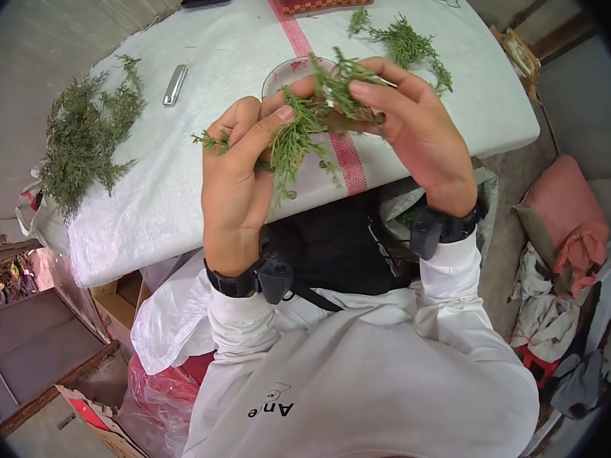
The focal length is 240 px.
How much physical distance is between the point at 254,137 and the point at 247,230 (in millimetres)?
88

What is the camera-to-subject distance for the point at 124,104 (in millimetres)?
271

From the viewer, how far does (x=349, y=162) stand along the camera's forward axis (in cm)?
30.5

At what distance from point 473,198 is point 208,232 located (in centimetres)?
25.4

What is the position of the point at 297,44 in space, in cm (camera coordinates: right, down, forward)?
(-0.8, -29.3, 28.9)

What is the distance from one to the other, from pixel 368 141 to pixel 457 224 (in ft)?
0.54

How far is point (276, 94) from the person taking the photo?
170mm

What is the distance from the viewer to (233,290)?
238 mm

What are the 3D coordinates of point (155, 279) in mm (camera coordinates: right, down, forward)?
(-493, 171, 648)

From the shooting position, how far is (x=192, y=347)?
654 millimetres

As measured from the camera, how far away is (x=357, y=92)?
15.2 cm

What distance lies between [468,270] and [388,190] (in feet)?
0.85

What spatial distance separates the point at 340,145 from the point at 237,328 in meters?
0.28

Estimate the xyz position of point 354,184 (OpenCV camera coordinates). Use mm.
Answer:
(68, -61, 314)

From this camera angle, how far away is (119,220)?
311 mm

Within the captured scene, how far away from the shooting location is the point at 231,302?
0.837ft

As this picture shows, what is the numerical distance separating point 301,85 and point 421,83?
0.11 m

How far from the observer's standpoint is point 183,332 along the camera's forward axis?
500 millimetres
